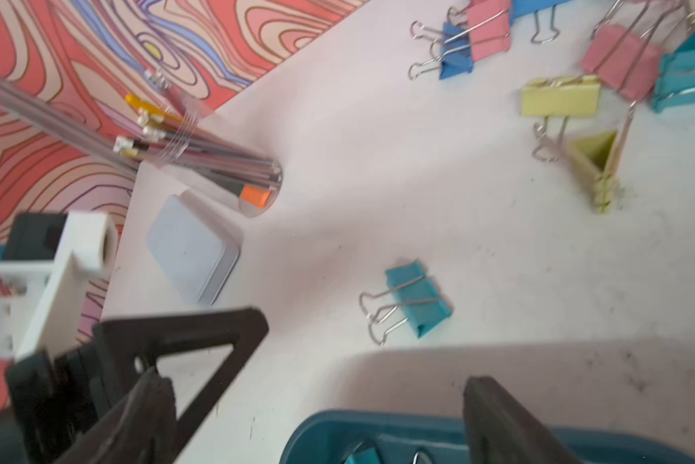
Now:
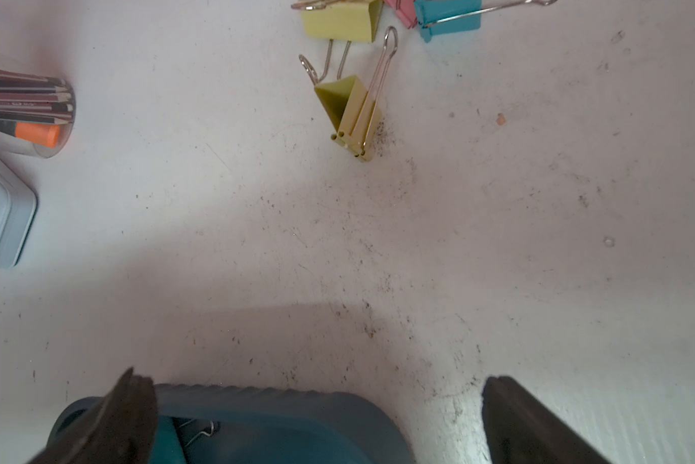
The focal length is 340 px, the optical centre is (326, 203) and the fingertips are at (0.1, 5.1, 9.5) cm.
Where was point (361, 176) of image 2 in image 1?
[599, 228]
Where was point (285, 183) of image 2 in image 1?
[506, 235]
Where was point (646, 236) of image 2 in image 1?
out of view
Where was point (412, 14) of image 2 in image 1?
[643, 91]
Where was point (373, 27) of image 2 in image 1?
[597, 103]
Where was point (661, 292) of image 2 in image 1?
out of view
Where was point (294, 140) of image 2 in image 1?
[513, 198]
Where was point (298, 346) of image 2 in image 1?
[539, 396]
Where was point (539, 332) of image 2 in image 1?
out of view
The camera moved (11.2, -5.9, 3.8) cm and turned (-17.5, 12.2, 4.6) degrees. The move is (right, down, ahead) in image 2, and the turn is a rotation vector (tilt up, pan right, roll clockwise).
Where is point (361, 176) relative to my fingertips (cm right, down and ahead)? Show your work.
In image 1: (599, 228)
Lens distortion: small
With the camera's turn undone = (599, 228) rotated by (17.5, -12.2, -4.6) degrees = (499, 109)
Shift in x = 499 - 361 = 138 px
Pixels from centre = 499 - 326 = 173 px
Depth = (focal length * move right - pixels from centre * move ahead) / shift = (340 * 11.2 - 173 * 3.8) / 138 = (3808 - 657.4) / 138 = 3150.6 / 138 = 22.8 cm
Right of the camera = (x - centre x) * depth / focal length = (361 - 326) * 22.8 / 340 = 2.3 cm
Down from the camera = (y - centre y) * depth / focal length = (176 - 203) * 22.8 / 340 = -1.8 cm
From the fingertips = (right, down, depth) - fingertips = (2.3, -1.8, 22.8) - (0.1, 5.1, 9.5) = (2.2, -6.9, 13.3) cm
Between the fingers? no
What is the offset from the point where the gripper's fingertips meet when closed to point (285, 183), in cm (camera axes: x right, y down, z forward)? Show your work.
In image 1: (506, 235)
Lens distortion: small
With the camera's turn undone = (506, 235) rotated by (17.5, -12.2, -4.6) degrees = (422, 120)
Shift in x = 422 - 285 = 137 px
Pixels from centre = 422 - 326 = 96 px
Depth = (focal length * move right - pixels from centre * move ahead) / shift = (340 * 11.2 - 96 * 3.8) / 137 = (3808 - 364.8) / 137 = 3443.2 / 137 = 25.1 cm
Right of the camera = (x - centre x) * depth / focal length = (285 - 326) * 25.1 / 340 = -3.0 cm
Down from the camera = (y - centre y) * depth / focal length = (183 - 203) * 25.1 / 340 = -1.5 cm
From the fingertips = (right, down, depth) - fingertips = (-3.0, -1.5, 25.1) - (0.1, 5.1, 9.5) = (-3.1, -6.6, 15.6) cm
Between the fingers? no
